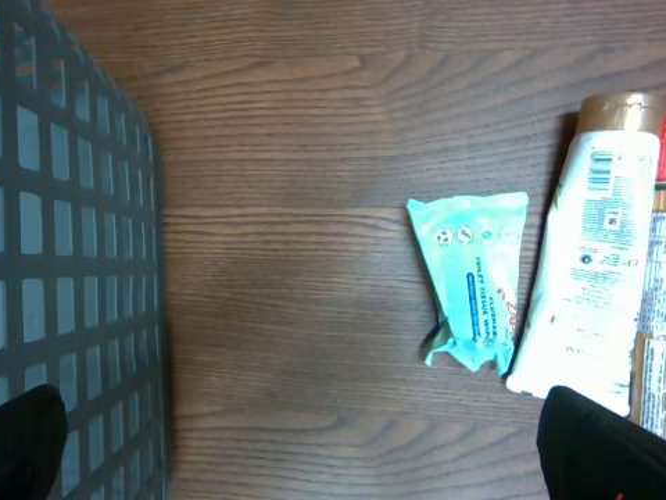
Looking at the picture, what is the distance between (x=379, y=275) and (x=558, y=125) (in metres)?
0.174

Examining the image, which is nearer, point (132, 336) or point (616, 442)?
point (616, 442)

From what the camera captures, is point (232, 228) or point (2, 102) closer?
point (2, 102)

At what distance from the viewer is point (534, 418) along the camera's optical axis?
34.6 cm

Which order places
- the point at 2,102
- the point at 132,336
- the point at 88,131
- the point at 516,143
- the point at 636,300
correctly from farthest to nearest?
the point at 516,143 > the point at 636,300 > the point at 132,336 > the point at 88,131 > the point at 2,102

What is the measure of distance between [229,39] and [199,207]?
143 millimetres

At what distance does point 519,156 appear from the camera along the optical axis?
35.2 cm

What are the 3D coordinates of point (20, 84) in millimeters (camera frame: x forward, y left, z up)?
(175, 130, 69)

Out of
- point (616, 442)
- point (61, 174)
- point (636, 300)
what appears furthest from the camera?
point (636, 300)

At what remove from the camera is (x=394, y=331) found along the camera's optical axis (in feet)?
1.161

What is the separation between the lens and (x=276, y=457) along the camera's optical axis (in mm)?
358

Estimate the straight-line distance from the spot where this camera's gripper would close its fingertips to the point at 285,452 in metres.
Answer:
0.293

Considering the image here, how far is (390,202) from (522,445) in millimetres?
207

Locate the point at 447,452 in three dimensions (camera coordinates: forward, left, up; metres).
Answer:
(0.349, -0.086, -0.153)

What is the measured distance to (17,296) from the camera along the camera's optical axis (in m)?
0.167

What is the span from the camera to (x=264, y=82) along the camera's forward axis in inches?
14.45

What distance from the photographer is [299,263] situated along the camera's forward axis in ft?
1.183

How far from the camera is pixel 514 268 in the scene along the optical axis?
1.068 feet

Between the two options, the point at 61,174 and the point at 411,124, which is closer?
the point at 61,174

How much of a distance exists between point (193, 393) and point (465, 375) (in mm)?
217

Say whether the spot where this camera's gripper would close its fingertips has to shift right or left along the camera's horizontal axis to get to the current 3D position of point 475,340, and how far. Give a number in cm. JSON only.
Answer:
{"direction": "right", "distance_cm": 10.4}

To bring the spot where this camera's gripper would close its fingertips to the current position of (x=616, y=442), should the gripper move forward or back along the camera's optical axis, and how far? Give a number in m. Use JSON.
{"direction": "back", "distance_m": 0.020}

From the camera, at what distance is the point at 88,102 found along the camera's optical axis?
0.778 ft

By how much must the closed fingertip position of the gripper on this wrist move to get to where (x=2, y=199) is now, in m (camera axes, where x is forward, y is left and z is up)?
(0.066, 0.117, 0.053)

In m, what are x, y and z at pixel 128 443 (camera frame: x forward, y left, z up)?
(0.271, 0.128, -0.121)

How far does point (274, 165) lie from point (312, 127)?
0.144 ft

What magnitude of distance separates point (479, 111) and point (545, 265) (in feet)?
0.412
